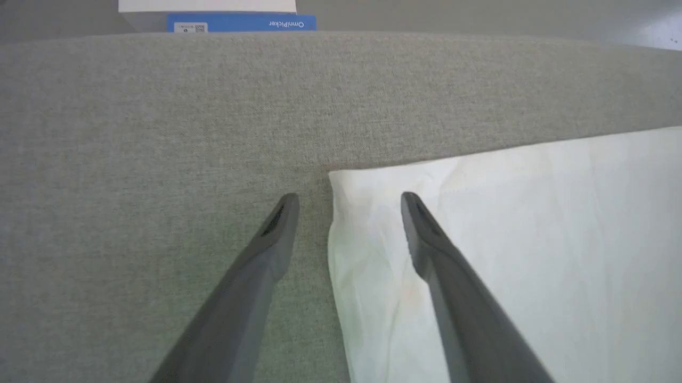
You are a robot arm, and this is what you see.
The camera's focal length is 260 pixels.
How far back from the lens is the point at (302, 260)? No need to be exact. 13 centimeters
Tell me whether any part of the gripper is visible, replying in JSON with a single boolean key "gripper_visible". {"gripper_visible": true}
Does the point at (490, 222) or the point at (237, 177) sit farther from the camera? The point at (490, 222)
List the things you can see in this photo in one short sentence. A white cloth, a grey fabric surface, two dark gripper fingers, and a white and blue box-like object at the top edge.
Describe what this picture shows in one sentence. Two dark gripper fingers are held open around the corner of a white cloth lying on a grey fabric surface.
